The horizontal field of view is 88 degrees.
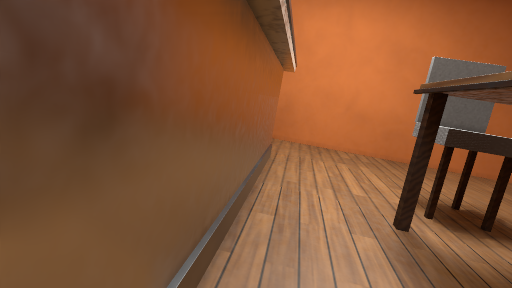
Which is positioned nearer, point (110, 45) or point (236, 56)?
point (110, 45)

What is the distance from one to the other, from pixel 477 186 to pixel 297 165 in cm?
198.5

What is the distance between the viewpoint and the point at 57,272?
0.272 m

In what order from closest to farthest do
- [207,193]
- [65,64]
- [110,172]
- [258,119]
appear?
[65,64] < [110,172] < [207,193] < [258,119]

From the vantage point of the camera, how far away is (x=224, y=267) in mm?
864

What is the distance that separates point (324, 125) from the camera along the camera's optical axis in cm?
357.3

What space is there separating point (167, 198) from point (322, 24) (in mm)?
3457

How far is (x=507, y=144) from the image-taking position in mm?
1435

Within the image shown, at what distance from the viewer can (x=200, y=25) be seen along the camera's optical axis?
1.633 feet

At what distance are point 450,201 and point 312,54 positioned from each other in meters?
2.262

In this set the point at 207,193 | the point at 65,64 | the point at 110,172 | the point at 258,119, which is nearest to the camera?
the point at 65,64

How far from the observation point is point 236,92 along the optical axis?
34.07 inches

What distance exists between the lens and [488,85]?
806mm

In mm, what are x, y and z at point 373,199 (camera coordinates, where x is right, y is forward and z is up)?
(790, 1797, -373)

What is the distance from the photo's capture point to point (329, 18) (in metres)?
3.360

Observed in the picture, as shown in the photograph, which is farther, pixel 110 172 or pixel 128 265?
pixel 128 265

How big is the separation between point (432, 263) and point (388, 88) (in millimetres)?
2735

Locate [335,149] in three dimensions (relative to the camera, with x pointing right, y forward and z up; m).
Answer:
(1.071, 3.598, -0.074)

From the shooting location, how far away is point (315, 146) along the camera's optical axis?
11.906 feet

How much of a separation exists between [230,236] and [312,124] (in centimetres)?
275.8

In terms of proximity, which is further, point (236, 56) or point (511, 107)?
point (511, 107)

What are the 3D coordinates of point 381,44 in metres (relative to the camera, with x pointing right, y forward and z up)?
(1.554, 3.309, 1.232)

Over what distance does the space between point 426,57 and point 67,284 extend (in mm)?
3925
